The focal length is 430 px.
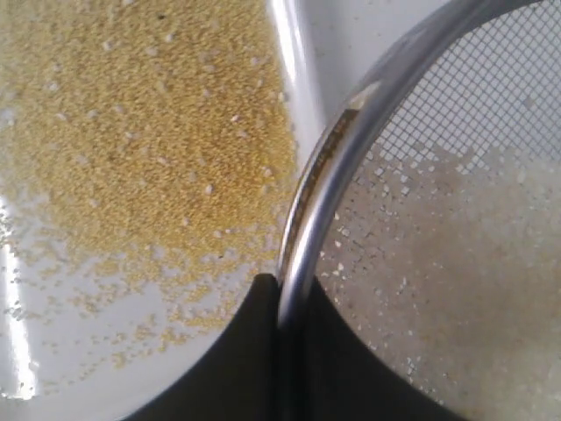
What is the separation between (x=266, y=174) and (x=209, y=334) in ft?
0.278

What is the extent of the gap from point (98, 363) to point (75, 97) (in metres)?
0.121

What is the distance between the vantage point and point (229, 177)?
20.6 cm

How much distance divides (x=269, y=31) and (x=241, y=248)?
0.105 meters

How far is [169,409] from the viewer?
61mm

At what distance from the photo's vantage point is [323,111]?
0.700 feet

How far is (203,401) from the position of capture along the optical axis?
0.063 meters

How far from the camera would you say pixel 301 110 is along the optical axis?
0.210 meters

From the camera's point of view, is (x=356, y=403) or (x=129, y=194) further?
(x=129, y=194)

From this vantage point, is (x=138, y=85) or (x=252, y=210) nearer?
(x=138, y=85)

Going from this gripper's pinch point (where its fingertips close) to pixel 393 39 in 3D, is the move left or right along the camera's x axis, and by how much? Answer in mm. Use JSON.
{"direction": "right", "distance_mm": 57}

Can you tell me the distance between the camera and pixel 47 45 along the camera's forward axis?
6.91 inches

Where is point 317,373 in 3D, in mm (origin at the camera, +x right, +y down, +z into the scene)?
(6, 30, 72)

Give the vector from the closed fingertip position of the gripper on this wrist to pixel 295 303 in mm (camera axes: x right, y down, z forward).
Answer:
(2, -7, -25)

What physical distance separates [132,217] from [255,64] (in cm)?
9.0

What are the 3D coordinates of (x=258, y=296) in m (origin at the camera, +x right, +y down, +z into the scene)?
(-0.005, 0.024, 0.101)

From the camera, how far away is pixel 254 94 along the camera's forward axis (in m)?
0.204

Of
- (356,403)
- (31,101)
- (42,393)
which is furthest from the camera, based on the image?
(42,393)

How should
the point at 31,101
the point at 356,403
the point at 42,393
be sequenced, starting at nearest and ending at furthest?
1. the point at 356,403
2. the point at 31,101
3. the point at 42,393

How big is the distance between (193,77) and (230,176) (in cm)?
4.8

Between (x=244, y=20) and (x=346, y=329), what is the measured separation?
0.510 ft

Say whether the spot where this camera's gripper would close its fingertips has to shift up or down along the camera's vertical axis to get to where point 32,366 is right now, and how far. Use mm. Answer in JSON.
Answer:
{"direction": "down", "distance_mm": 46}

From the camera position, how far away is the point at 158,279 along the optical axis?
0.670ft

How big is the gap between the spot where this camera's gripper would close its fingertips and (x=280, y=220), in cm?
10.0

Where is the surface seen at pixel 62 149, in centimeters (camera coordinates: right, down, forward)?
(-9.1, -1.7, 18.3)

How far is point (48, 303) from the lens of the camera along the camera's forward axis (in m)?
0.192
